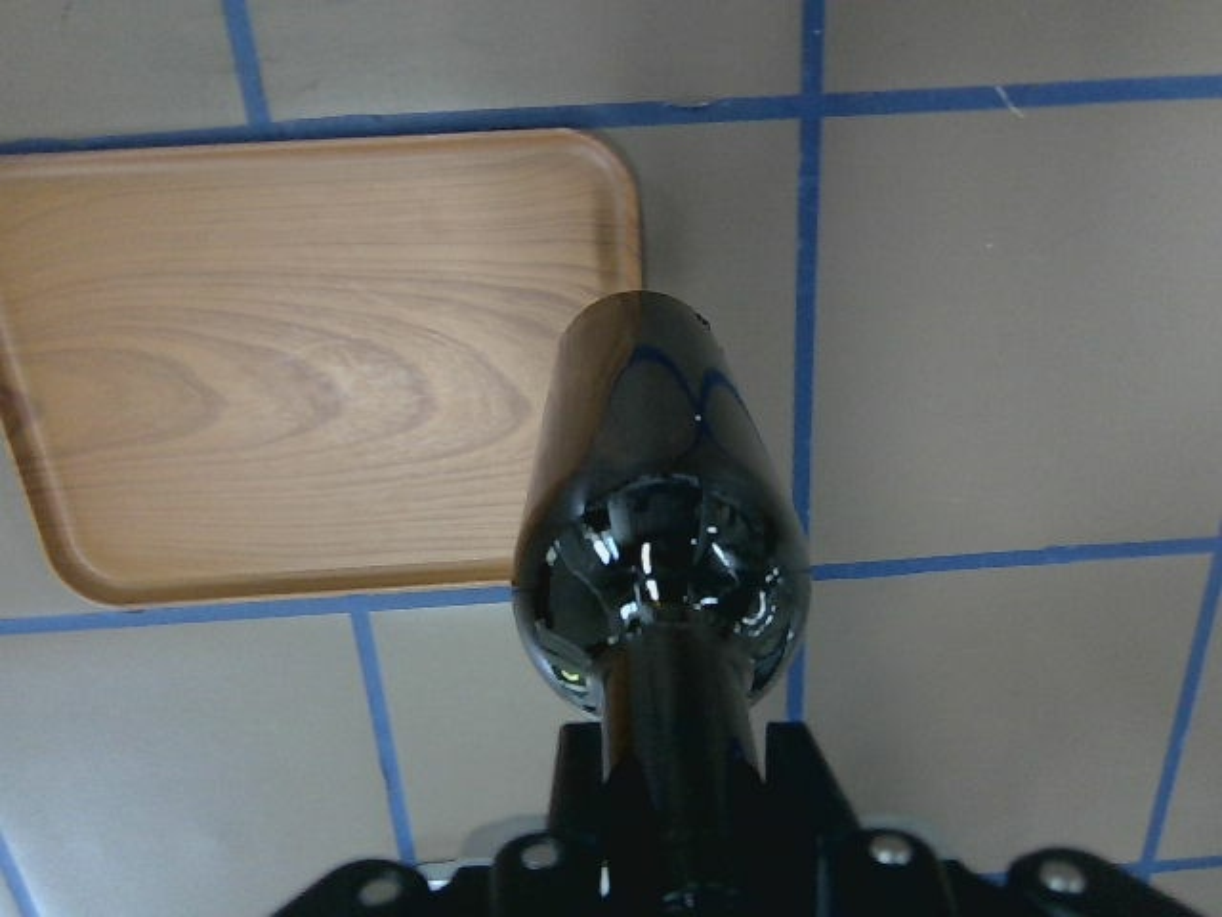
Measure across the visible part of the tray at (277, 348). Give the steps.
Real span ≈ 22.8 cm
Edge pixels: (310, 141), (334, 591)
Span in pixels = sqrt((334 - 310)^2 + (591 - 141)^2) = 451 px
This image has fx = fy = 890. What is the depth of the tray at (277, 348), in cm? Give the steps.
Depth = focal length * real span / span in pixels = 890 * 22.8 / 451 = 45.0 cm
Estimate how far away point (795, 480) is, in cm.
46.7
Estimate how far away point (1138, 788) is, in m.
0.564
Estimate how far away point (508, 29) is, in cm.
37.9
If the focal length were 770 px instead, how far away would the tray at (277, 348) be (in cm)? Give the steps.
Depth = focal length * real span / span in pixels = 770 * 22.8 / 451 = 38.9 cm
